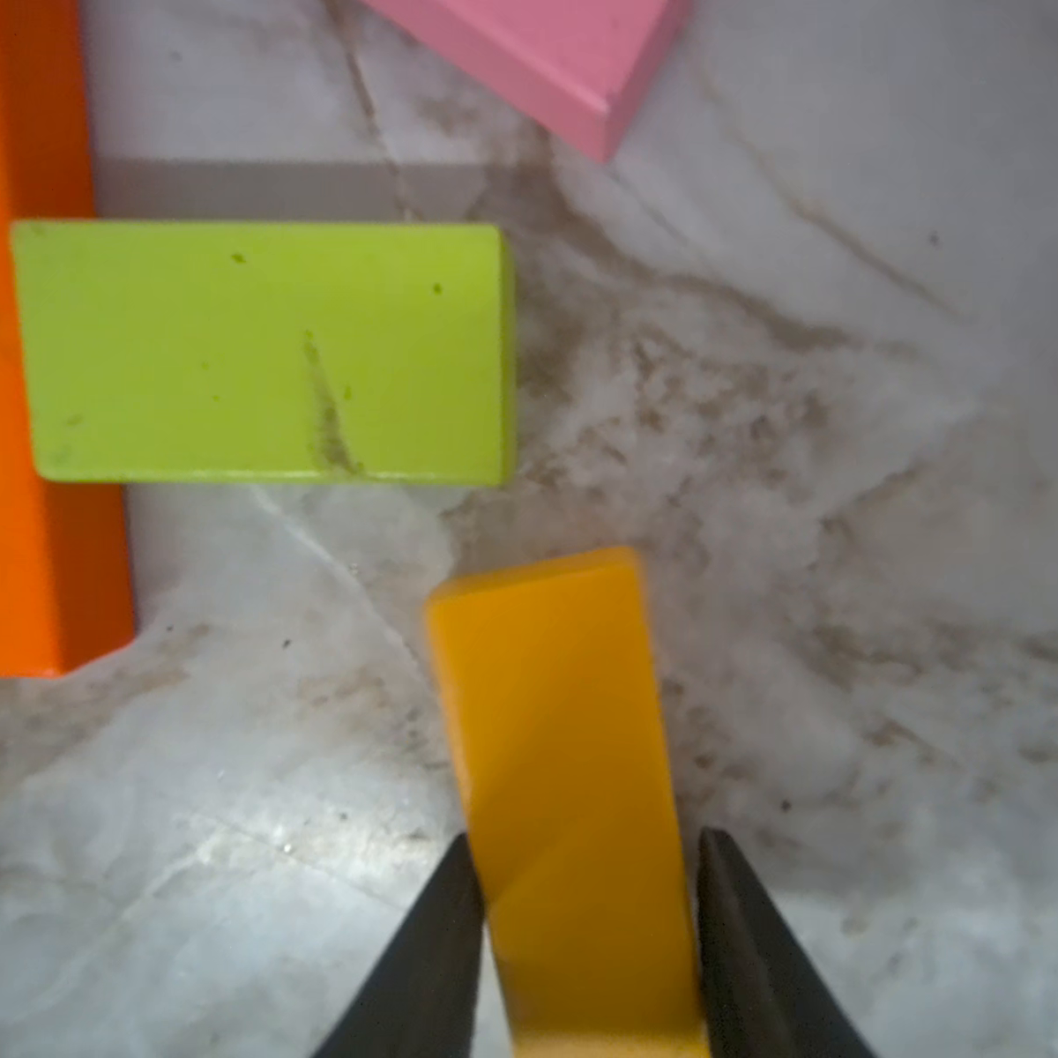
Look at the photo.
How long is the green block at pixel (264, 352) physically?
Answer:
6.1 cm.
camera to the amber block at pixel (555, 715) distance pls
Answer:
7.9 cm.
